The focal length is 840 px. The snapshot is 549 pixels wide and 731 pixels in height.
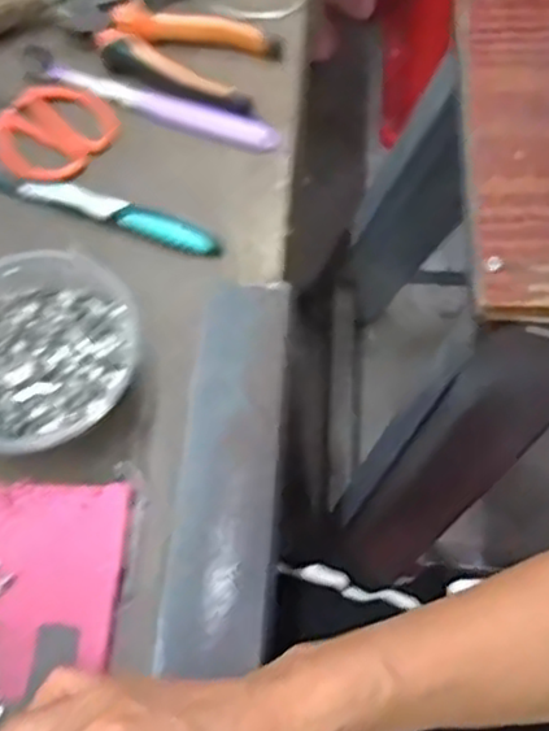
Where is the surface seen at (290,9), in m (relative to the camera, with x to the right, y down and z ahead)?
(0.011, -0.249, 0.569)

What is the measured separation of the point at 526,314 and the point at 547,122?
0.480ft

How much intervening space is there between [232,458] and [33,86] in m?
0.290

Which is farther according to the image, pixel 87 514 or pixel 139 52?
pixel 139 52

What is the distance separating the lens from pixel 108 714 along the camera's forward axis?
0.326 meters

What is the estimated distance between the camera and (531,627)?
364 mm

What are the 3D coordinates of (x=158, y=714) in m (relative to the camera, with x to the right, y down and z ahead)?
(-0.043, 0.131, 0.330)

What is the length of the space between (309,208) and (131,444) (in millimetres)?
963

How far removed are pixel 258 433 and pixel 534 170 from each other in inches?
10.54

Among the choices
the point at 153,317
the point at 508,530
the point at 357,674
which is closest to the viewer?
the point at 357,674

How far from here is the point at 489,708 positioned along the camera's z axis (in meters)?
0.359

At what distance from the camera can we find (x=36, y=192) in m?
0.506

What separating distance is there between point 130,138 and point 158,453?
0.214 metres

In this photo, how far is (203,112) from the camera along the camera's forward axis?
0.529 metres

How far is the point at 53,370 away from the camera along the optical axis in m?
0.437

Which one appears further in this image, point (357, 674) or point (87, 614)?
point (87, 614)

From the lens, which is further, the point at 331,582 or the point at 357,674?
the point at 331,582

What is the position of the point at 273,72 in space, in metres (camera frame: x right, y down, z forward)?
(-0.001, -0.196, 0.547)

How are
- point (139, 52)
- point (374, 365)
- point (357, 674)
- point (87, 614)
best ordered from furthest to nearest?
1. point (374, 365)
2. point (139, 52)
3. point (87, 614)
4. point (357, 674)

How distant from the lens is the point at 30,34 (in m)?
0.559

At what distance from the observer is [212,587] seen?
41.2 centimetres

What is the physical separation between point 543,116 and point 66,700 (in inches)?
18.02

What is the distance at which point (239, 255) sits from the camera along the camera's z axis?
0.488 m
